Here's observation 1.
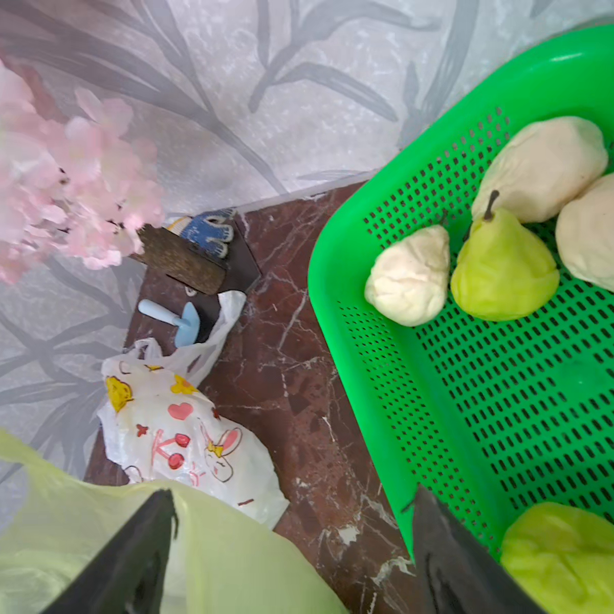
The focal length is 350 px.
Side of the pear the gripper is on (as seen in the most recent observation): left
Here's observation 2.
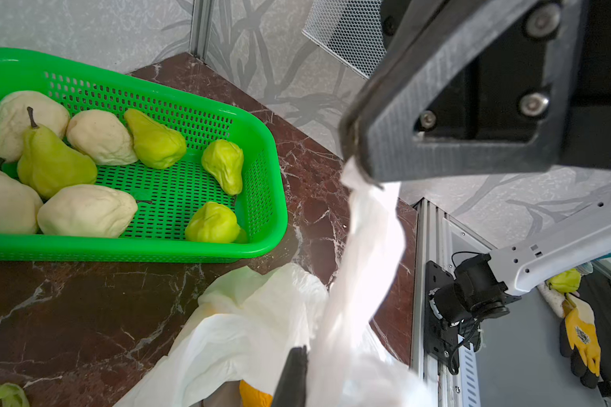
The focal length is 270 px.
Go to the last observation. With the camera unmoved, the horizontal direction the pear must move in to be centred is right.
